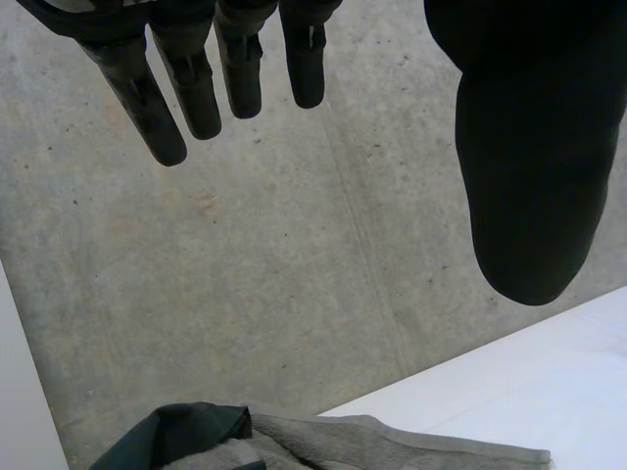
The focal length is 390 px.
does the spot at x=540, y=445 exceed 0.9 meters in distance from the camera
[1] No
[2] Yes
1
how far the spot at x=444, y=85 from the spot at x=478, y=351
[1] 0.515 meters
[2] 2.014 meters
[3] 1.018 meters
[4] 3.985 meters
1
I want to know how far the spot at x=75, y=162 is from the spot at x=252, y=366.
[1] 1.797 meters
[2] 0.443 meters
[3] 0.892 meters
2
